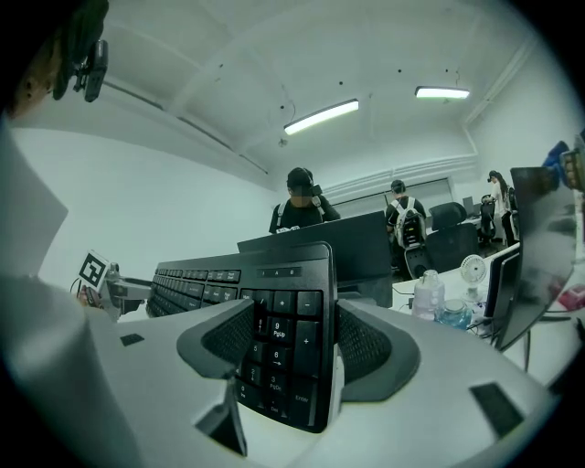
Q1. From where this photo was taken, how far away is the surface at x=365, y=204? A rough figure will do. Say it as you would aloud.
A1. Two hundred eighty-three centimetres

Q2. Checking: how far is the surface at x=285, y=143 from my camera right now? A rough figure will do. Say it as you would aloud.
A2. Two hundred fifty-eight centimetres

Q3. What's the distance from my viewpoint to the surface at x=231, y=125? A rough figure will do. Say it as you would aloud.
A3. Two hundred five centimetres

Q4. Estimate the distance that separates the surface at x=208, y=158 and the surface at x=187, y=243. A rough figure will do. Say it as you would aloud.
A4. One hundred twenty-six centimetres

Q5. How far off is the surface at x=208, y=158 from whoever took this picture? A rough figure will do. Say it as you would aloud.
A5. One hundred sixty-eight centimetres

